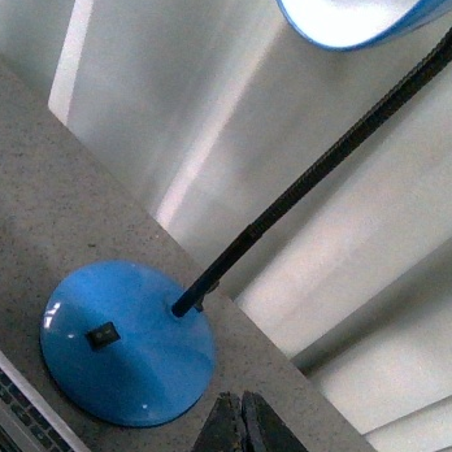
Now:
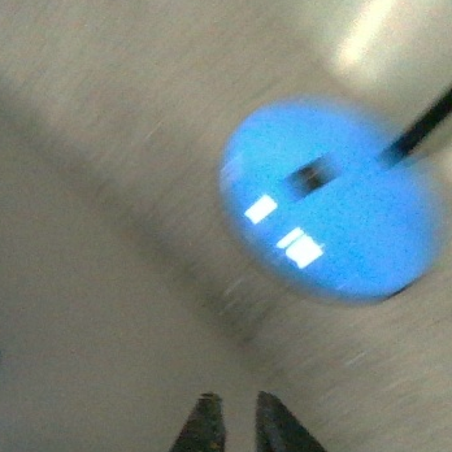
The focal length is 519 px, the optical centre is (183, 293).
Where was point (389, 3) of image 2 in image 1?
[184, 189]
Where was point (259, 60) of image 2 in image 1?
[85, 222]
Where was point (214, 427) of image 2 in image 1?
on the gripper
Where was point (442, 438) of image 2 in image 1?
out of view
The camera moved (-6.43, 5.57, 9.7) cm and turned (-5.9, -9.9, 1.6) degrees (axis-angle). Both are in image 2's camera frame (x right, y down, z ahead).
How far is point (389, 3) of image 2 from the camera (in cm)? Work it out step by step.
In image 1: (184, 189)
Lens distortion: small
With the camera's turn undone = (184, 189) rotated by (5.9, 9.9, -1.6) degrees = (272, 129)
Shift in y = 129 - 3 = 126 px
Pixels from centre = 129 - 293 = -164 px
Depth = (focal length × move down - pixels from centre × move ahead) / shift = (519 × 5.57 - (-164) × 9.7) / 126 = (2890.83 - (-1590.8)) / 126 = 4481.63 / 126 = 35.6 cm
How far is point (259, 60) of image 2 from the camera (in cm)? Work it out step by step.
In image 1: (85, 222)
Lens distortion: small
With the camera's turn undone = (85, 222) rotated by (5.9, 9.9, -1.6) degrees = (172, 170)
Shift in y = 170 - 60 = 110 px
Pixels from centre = 170 - 293 = -123 px
Depth = (focal length × move down - pixels from centre × move ahead) / shift = (519 × 5.57 - (-123) × 9.7) / 110 = (2890.83 - (-1193.1)) / 110 = 4083.93 / 110 = 37.1 cm
